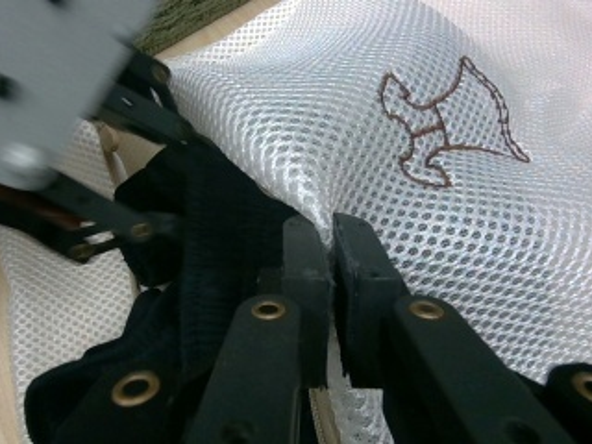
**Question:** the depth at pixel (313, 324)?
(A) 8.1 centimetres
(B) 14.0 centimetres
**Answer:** A

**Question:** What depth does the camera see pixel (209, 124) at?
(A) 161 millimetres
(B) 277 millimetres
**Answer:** A

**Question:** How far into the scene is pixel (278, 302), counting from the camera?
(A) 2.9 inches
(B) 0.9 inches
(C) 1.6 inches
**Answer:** A

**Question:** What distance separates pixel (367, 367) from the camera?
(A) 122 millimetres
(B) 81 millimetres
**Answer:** B

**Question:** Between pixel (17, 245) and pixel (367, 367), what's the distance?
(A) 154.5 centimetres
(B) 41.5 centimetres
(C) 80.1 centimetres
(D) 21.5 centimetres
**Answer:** D

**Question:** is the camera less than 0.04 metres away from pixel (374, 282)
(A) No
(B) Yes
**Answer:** A

